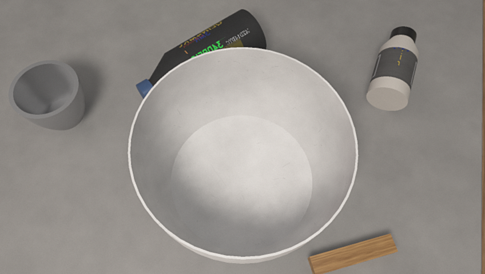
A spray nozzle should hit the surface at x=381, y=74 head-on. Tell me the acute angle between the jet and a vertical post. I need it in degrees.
44°
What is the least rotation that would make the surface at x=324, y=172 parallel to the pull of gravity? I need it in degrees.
18°
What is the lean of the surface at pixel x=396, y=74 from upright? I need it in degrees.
85°
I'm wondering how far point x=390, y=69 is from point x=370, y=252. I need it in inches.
7.8 in
